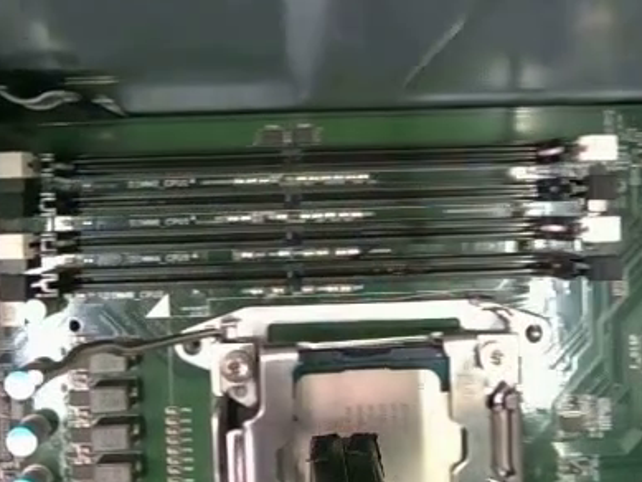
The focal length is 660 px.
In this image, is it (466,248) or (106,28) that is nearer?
(106,28)

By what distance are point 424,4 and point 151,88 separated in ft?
0.273

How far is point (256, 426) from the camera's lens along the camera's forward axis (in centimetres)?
17.2

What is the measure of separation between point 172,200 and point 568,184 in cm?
10.7

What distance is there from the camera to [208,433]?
184 mm

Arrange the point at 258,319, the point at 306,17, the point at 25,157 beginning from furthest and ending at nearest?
the point at 258,319 > the point at 25,157 > the point at 306,17

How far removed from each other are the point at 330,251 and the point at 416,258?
0.078 feet

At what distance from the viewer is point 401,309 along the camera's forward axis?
18.3 centimetres

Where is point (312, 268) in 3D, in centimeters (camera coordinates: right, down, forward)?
(-0.2, 0.7, 18.1)

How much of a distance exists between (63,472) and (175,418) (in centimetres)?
3.5

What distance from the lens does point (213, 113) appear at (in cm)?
17.6

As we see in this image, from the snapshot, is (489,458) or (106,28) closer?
(106,28)

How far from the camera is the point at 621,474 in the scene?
0.624 ft

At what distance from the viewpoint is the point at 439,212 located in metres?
0.182

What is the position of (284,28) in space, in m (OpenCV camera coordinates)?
(-0.006, -0.036, 0.110)

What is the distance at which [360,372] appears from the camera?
176mm

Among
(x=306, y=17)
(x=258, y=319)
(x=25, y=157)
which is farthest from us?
(x=258, y=319)

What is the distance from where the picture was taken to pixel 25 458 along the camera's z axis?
181 millimetres

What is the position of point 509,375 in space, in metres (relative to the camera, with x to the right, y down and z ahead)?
(0.051, 0.037, 0.182)

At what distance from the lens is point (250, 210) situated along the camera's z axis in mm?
180

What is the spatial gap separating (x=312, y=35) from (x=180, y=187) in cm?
7.7

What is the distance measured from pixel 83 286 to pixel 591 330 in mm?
143

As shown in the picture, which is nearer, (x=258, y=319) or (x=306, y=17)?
(x=306, y=17)
